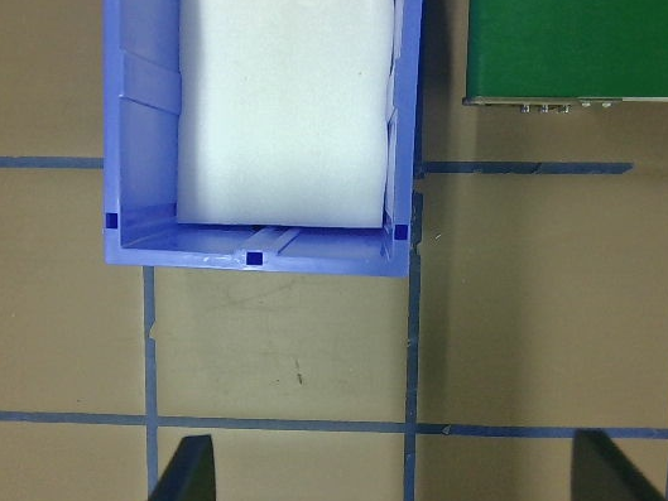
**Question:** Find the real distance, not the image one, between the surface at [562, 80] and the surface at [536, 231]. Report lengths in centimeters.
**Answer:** 13.8 centimeters.

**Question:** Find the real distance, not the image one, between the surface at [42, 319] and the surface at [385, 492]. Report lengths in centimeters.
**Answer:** 36.3 centimeters.

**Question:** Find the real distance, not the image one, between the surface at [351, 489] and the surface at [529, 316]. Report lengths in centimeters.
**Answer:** 23.3 centimeters.

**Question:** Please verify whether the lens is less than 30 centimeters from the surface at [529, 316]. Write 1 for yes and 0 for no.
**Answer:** 0

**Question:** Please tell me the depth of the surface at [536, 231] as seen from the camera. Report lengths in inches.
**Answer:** 20.1 inches.

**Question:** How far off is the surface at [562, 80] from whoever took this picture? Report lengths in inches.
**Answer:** 16.8 inches.

